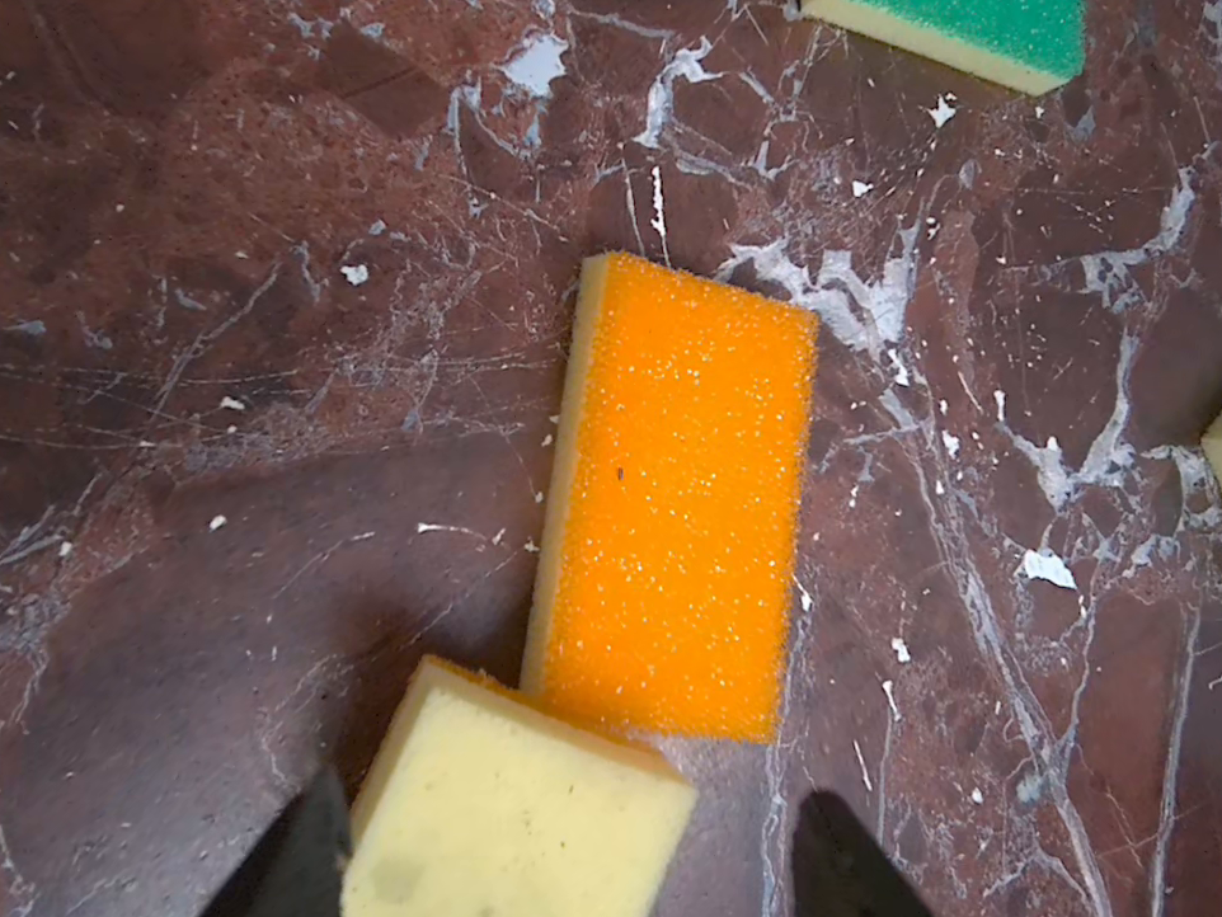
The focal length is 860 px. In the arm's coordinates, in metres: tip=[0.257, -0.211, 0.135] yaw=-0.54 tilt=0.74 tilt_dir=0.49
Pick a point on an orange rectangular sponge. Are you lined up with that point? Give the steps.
Orange rectangular sponge: pixel (659, 625)
Going straight down, the gripper lands at: (347, 650)
Gap right in the picture ≈ 0.075 m
Gap up in the picture ≈ 0.003 m
Picture right, in the arm's axes = (cos(yaw), sin(yaw)) = (cos(-0.54), sin(-0.54)) = (0.858, -0.514)
Picture up, in the arm's axes = (-sin(yaw), cos(yaw)) = (0.514, 0.858)
Move = gap right × picture right + gap up × picture up = 0.075 × (0.858, -0.514) + 0.003 × (0.514, 0.858) = (0.066, -0.036) m
Target = tip + move = (0.257, -0.211) + (0.066, -0.036) = (0.323, -0.247) m
Distance to move = √(0.066² + (-0.036)²) = 0.075 m
Lined up (within 0.02 m)? 0.075 ≥ 0.02, so no
